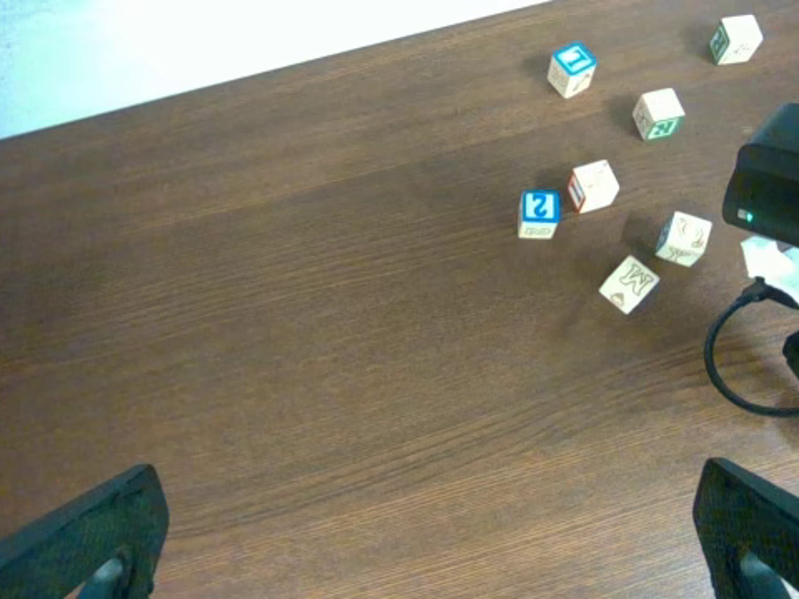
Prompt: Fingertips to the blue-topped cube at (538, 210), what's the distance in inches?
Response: 14.9

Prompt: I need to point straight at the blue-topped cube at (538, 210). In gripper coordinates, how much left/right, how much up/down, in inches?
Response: right 3.4; down 2.3

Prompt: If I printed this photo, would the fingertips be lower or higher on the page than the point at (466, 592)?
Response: higher

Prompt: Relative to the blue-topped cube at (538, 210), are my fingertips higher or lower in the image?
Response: lower

